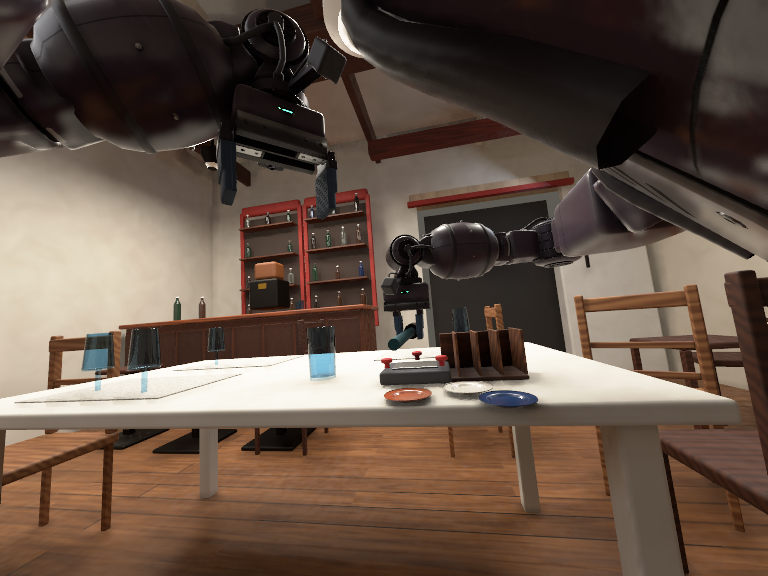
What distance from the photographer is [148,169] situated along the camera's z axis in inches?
159.40

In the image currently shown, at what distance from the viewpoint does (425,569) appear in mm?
1034

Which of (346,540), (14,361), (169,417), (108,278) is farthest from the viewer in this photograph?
(108,278)

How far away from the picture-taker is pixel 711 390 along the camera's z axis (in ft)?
3.76

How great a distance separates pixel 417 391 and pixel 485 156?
4.60 meters

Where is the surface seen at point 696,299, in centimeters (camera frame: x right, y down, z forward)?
(131.0, 4.8, 118.1)

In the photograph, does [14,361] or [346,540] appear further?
[14,361]

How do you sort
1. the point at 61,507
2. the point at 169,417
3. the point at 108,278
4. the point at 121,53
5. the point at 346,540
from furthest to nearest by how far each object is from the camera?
the point at 108,278 → the point at 61,507 → the point at 346,540 → the point at 169,417 → the point at 121,53

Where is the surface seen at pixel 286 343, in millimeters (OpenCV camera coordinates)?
(-1035, 589, 2991)

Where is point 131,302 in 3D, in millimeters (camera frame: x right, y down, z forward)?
(-3272, 188, 3652)

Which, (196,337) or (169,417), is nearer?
(169,417)

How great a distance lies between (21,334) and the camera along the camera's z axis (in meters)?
2.66

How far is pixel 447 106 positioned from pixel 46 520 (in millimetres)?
5440

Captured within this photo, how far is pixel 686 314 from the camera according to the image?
3272 mm

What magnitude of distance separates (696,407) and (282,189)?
5.40 metres

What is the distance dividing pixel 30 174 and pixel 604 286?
6577 millimetres

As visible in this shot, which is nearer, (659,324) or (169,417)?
(169,417)

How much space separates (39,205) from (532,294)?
5.93 m

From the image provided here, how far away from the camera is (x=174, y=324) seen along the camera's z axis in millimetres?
3240

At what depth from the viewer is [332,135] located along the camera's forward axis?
15.113 ft

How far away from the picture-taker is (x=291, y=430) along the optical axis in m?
2.44

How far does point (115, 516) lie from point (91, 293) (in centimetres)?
285.4

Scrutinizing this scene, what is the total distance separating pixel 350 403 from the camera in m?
0.58
